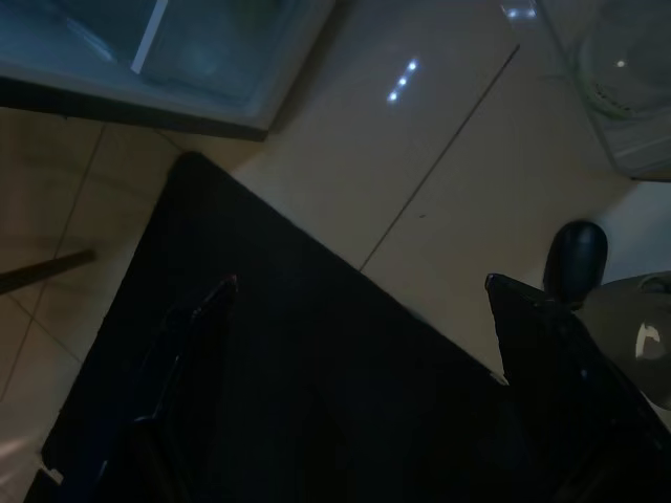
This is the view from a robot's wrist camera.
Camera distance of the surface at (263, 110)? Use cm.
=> 62.1 cm.
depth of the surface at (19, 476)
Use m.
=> 1.026 m.
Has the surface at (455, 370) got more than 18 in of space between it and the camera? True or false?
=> True.
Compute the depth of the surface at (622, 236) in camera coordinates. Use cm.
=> 56.4 cm.
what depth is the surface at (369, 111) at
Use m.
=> 0.650 m.
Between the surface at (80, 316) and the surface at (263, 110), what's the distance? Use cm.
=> 62.0 cm.
